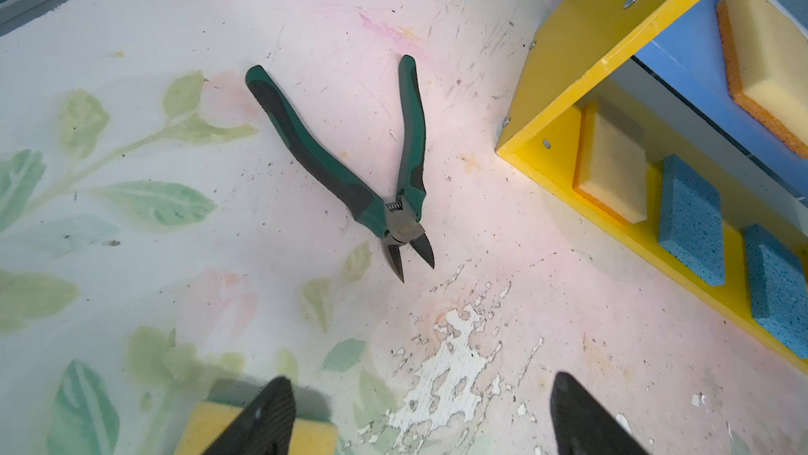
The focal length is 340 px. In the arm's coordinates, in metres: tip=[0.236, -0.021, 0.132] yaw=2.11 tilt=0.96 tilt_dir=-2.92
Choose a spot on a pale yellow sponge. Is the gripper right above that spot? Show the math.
Pale yellow sponge: pixel (612, 161)
Going straight down, the gripper lands at: (325, 375)
Error right in the picture ≈ 0.246 m
Error up in the picture ≈ 0.168 m
Picture right, in the arm's axes = (cos(yaw), sin(yaw)) = (cos(2.11), sin(2.11)) = (-0.513, 0.858)
Picture up, in the arm's axes = (-sin(yaw), cos(yaw)) = (-0.858, -0.513)
Move = error right · picture right + error up · picture up = 0.246 · (-0.513, 0.858) + 0.168 · (-0.858, -0.513) = (-0.270, 0.125) m
Target = tip + move = (0.236, -0.021) + (-0.270, 0.125) = (-0.034, 0.104) m
Length of the move = √((-0.270)² + 0.125²) = 0.298 m
Lined up (within 0.02 m)? 0.298 ≥ 0.02, so no
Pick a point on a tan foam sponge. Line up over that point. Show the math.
Tan foam sponge: pixel (777, 85)
Going straight down, the gripper lands at: (325, 375)
Error right in the picture ≈ 0.214 m
Error up in the picture ≈ 0.143 m
Picture right, in the arm's axes = (cos(yaw), sin(yaw)) = (cos(2.11), sin(2.11)) = (-0.513, 0.858)
Picture up, in the arm's axes = (-sin(yaw), cos(yaw)) = (-0.858, -0.513)
Move = error right · picture right + error up · picture up = 0.214 · (-0.513, 0.858) + 0.143 · (-0.858, -0.513) = (-0.232, 0.110) m
Target = tip + move = (0.236, -0.021) + (-0.232, 0.110) = (0.004, 0.089) m
Length of the move = √((-0.232)² + 0.110²) = 0.257 m
Lined up already (within 0.02 m)? 0.257 ≥ 0.02, so no
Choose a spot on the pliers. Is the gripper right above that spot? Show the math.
Pliers: pixel (393, 218)
Going straight down, the gripper lands at: (325, 375)
Error right in the picture ≈ 0.033 m
Error up in the picture ≈ 0.091 m
Picture right, in the arm's axes = (cos(yaw), sin(yaw)) = (cos(2.11), sin(2.11)) = (-0.513, 0.858)
Picture up, in the arm's axes = (-sin(yaw), cos(yaw)) = (-0.858, -0.513)
Move = error right · picture right + error up · picture up = 0.033 · (-0.513, 0.858) + 0.091 · (-0.858, -0.513) = (-0.095, -0.018) m
Target = tip + move = (0.236, -0.021) + (-0.095, -0.018) = (0.141, -0.039) m
Length of the move = √((-0.095)² + (-0.018)²) = 0.097 m
Lined up (within 0.02 m)? 0.097 ≥ 0.02, so no
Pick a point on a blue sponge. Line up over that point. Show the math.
Blue sponge: pixel (689, 231)
Going straight down, the gripper lands at: (325, 375)
Error right in the picture ≈ 0.354 m
Error up in the picture ≈ 0.119 m
Picture right, in the arm's axes = (cos(yaw), sin(yaw)) = (cos(2.11), sin(2.11)) = (-0.513, 0.858)
Picture up, in the arm's axes = (-sin(yaw), cos(yaw)) = (-0.858, -0.513)
Move = error right · picture right + error up · picture up = 0.354 · (-0.513, 0.858) + 0.119 · (-0.858, -0.513) = (-0.284, 0.243) m
Target = tip + move = (0.236, -0.021) + (-0.284, 0.243) = (-0.048, 0.222) m
Length of the move = √((-0.284)² + 0.243²) = 0.374 m
Lined up already (within 0.02 m)? 0.374 ≥ 0.02, so no
